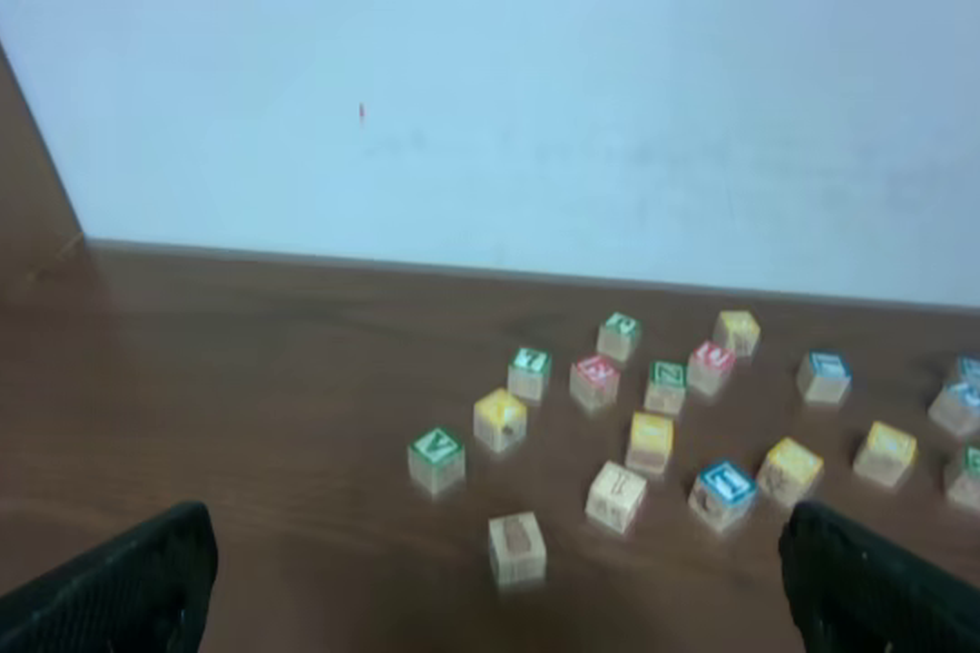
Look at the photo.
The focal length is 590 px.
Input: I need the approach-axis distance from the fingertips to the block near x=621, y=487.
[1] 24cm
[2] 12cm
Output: 1
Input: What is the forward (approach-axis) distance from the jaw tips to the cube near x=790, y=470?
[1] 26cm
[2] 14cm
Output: 1
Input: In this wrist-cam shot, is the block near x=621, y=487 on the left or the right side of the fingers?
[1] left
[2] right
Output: 2
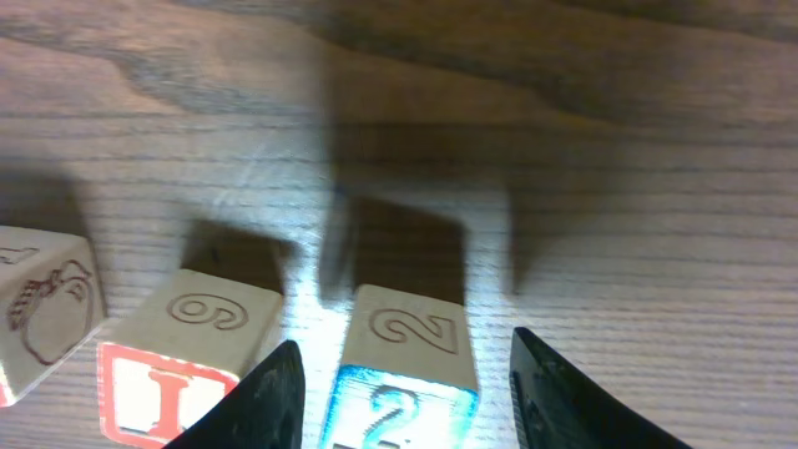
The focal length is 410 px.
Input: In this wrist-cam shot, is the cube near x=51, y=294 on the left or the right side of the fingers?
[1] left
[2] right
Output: 1
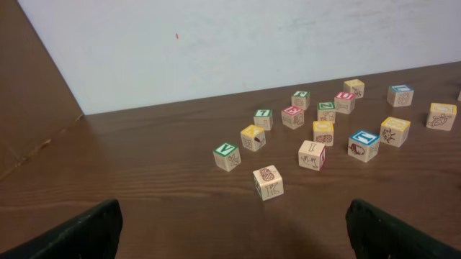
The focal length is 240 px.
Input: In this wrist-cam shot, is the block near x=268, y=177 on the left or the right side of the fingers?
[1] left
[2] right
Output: 2
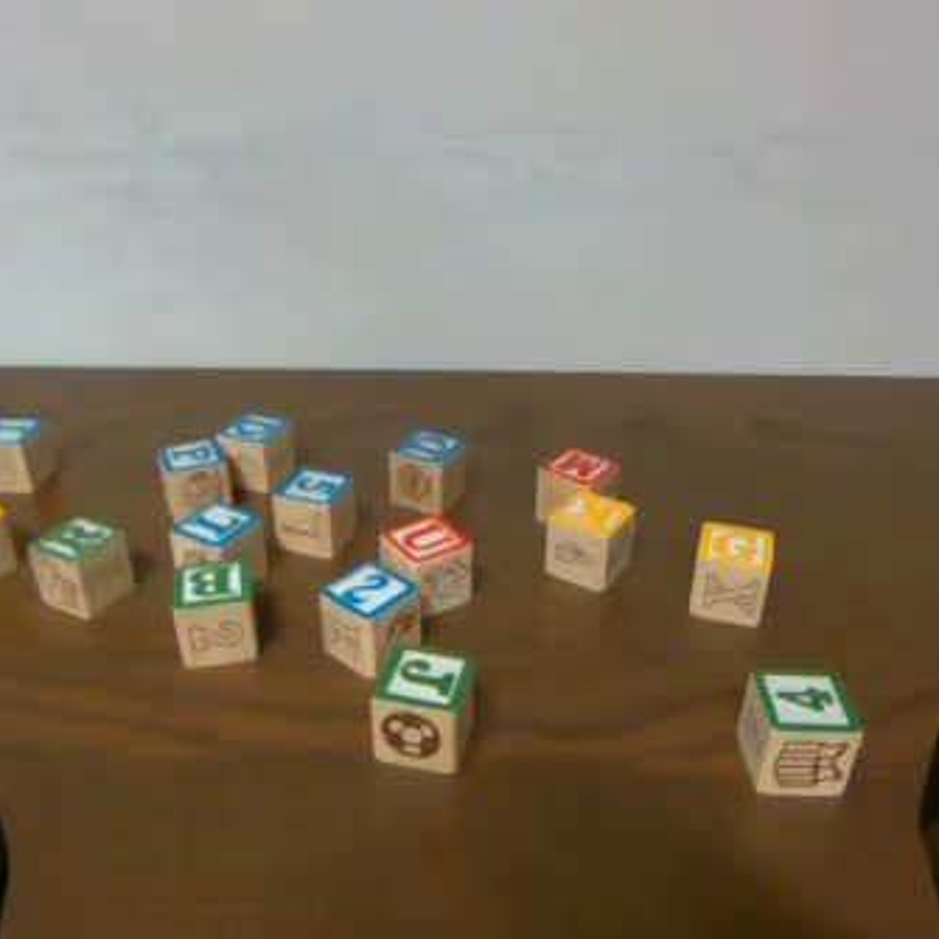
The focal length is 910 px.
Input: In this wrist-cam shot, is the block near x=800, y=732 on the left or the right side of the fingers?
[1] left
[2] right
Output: 2
